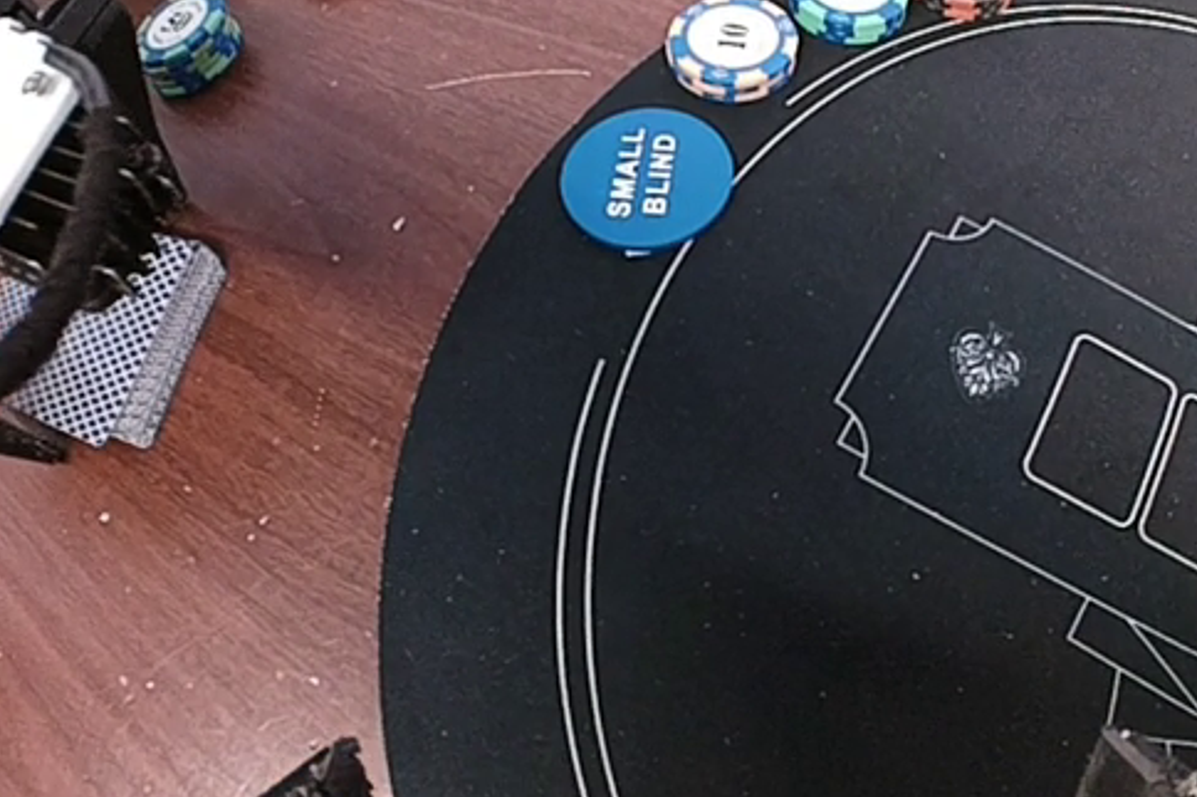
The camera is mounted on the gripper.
Looking at the picture, what's the actual width of the blue disc seen at 646,179? That'd be about 4.8 centimeters.
Do you think the round black mat seen at 785,610 or the blue disc seen at 646,179 is closer to the camera? The nearer one is the round black mat.
